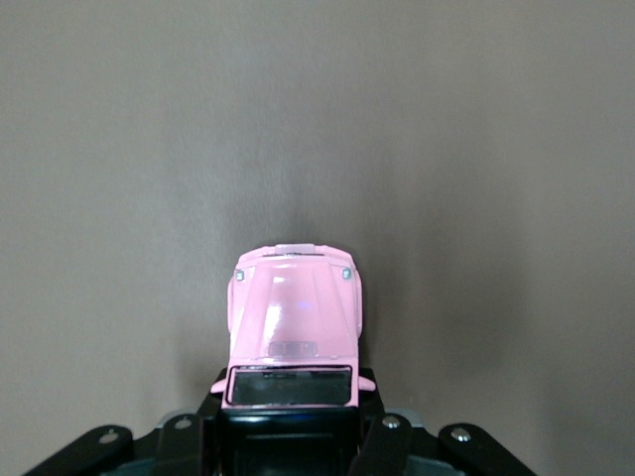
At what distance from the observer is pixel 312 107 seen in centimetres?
17.0

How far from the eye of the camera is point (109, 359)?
0.547 ft

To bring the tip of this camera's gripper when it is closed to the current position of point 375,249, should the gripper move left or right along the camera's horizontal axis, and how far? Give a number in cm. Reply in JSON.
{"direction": "right", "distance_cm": 3.4}

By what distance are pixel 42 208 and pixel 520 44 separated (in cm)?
22.5

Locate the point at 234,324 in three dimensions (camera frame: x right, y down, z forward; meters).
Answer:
(-0.030, 0.029, 0.136)

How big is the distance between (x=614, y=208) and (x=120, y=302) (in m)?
0.223

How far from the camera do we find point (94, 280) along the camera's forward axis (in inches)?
6.60

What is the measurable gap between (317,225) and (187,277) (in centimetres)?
6.2

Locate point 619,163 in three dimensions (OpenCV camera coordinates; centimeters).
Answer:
(13.4, -3.5, 17.0)

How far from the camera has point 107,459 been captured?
0.100 meters

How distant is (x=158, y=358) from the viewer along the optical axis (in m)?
0.167

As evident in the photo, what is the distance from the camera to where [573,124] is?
0.560ft

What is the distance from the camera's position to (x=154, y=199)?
0.169 m

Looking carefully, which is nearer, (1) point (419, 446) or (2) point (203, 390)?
(1) point (419, 446)

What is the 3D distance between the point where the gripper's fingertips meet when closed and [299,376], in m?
0.047

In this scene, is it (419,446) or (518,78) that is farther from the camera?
(518,78)

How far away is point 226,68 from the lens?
17.0 cm

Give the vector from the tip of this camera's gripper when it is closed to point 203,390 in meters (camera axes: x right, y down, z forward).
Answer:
(-0.041, 0.002, 0.003)

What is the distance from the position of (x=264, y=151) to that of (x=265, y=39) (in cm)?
5.1

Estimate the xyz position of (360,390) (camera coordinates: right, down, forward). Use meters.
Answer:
(0.014, 0.053, 0.137)

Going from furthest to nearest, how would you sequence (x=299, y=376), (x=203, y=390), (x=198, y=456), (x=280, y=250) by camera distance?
(x=203, y=390) → (x=280, y=250) → (x=299, y=376) → (x=198, y=456)

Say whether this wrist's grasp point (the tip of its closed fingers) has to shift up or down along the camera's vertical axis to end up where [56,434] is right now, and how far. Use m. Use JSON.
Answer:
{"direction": "down", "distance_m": 0.022}

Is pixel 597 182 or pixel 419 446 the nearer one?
pixel 419 446

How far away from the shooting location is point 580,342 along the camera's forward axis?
0.168 meters

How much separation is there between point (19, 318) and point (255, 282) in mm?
114

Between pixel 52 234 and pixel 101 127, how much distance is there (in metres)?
0.052

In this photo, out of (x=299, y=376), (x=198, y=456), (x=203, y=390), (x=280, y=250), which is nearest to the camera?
(x=198, y=456)
